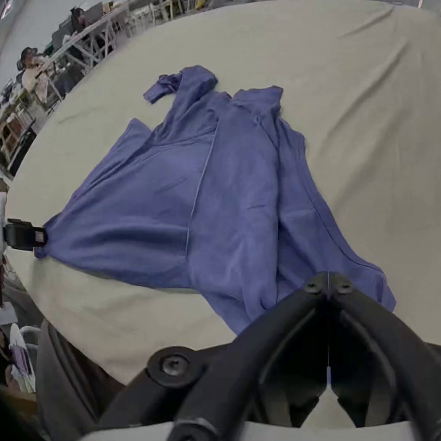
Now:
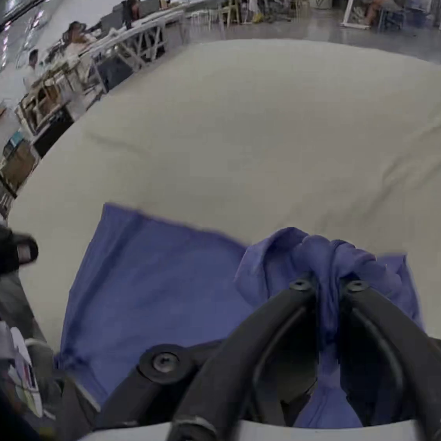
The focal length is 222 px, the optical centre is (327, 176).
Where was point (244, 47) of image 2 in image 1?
[185, 21]
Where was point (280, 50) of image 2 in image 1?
[217, 15]
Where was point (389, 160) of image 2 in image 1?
[302, 55]
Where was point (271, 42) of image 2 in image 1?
[209, 12]
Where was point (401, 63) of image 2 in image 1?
[326, 3]
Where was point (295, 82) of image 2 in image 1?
[228, 30]
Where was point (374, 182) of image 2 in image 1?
[287, 68]
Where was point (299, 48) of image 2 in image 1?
[234, 10]
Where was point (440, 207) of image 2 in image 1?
[347, 74]
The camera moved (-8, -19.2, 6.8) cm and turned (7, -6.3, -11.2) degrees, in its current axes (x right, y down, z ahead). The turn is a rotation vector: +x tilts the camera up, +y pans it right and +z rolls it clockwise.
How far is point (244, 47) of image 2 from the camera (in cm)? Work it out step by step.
Same point in image 1: (185, 21)
Lens distortion: too large to triangulate
Depth by eye ≈ 95.2 cm
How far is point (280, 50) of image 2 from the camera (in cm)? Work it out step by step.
Same point in image 1: (217, 15)
Lens distortion: too large to triangulate
Depth by eye ≈ 90.0 cm
